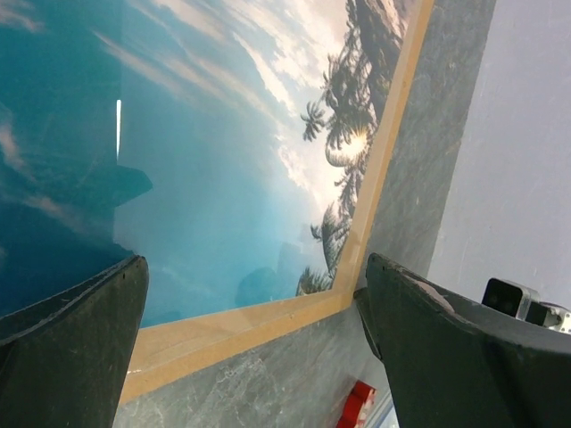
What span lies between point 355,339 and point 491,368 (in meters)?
0.356

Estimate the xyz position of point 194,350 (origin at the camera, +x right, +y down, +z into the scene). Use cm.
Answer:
(-4.6, 6.9, 19.1)

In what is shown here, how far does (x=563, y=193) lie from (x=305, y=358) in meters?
0.440

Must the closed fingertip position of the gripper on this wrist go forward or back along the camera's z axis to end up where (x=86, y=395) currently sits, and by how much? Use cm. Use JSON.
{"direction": "back", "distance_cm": 5.4}

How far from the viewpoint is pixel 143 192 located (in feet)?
0.461

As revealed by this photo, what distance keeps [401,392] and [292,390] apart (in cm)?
22.0

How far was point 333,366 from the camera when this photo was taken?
377 mm

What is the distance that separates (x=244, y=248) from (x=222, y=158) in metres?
0.053

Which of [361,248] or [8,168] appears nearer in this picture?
[8,168]

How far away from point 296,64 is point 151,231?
0.366 feet

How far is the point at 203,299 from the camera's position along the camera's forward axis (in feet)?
0.609

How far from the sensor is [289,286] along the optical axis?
0.828ft

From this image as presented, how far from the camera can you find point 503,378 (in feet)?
0.225

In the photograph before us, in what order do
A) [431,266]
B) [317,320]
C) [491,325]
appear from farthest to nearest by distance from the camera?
[431,266], [317,320], [491,325]

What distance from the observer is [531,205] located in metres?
0.559

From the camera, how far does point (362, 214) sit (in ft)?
1.041

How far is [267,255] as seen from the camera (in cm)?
22.1

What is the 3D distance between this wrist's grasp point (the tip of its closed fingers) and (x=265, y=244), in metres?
0.067

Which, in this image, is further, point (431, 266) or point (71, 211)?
point (431, 266)

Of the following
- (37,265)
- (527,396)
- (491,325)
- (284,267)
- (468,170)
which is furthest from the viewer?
(468,170)

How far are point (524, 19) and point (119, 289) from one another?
0.608m

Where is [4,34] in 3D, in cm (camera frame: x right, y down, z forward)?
(-7.2, -4.6, 9.3)

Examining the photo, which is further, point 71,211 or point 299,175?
point 299,175

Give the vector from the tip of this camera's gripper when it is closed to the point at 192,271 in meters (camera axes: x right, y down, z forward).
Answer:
(-0.030, 0.007, 0.025)

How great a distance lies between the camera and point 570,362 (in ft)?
0.179

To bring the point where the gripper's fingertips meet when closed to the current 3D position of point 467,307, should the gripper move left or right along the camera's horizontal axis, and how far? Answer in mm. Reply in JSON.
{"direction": "right", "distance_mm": 56}

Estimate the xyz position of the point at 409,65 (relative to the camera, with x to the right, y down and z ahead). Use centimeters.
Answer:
(9.7, -11.6, 30.8)
